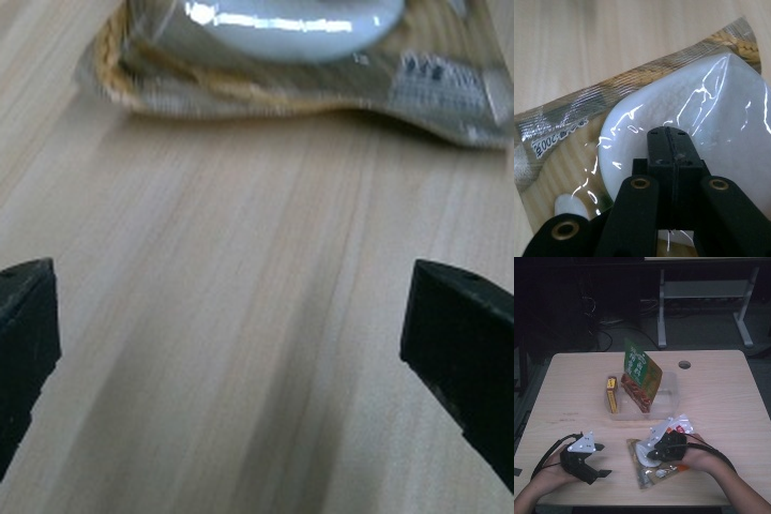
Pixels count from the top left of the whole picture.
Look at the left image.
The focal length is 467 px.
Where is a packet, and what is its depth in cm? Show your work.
Position in the image: (316, 65)
Edge pixels: (92, 46), (510, 76)
Size in the image = √((510 - 92)² + (76 - 46)²) = 419 px
Real size ≈ 14.6 cm
Depth = focal length · real size / size in the image = 467 · 14.6 / 419 = 16.3 cm
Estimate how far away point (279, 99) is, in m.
0.147
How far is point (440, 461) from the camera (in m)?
0.116
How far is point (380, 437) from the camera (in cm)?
11.8
